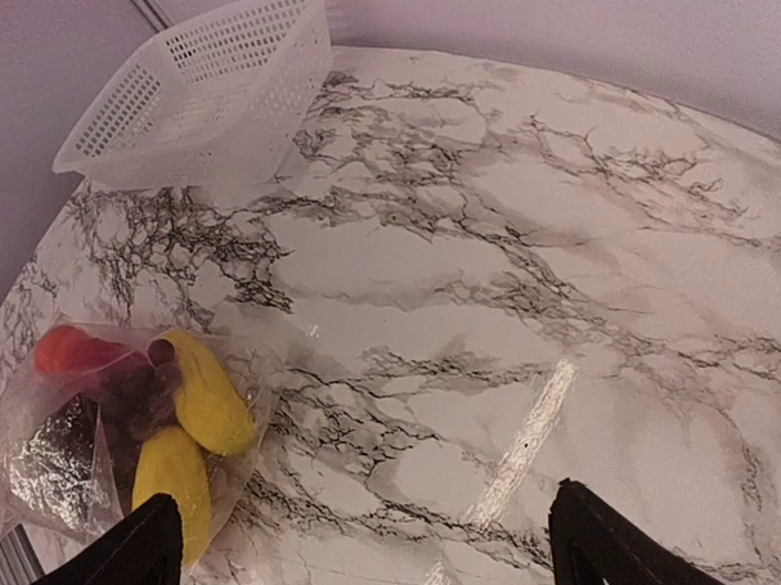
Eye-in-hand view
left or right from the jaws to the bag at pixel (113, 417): left
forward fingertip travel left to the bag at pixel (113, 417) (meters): 0.147
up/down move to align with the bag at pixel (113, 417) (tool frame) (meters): 0.107 down
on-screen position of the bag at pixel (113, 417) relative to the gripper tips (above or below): above
